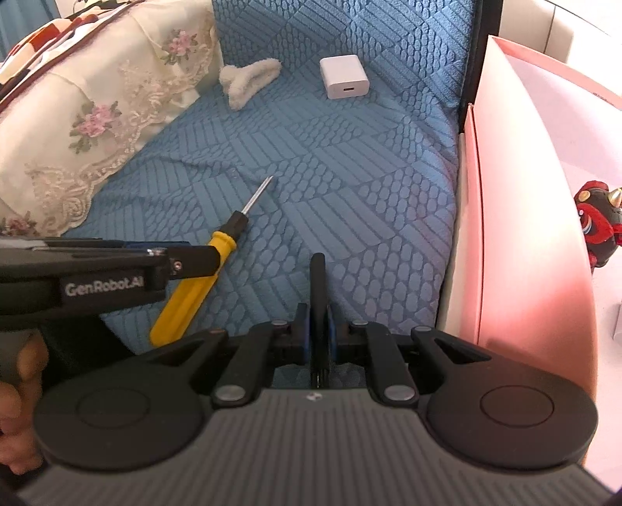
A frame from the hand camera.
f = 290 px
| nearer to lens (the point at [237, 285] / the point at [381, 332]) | point at [381, 332] |
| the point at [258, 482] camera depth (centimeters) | 3.2 |
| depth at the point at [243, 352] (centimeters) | 7.2 |
